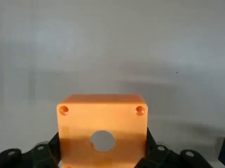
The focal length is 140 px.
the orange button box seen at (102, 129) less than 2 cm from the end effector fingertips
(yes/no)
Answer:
No.
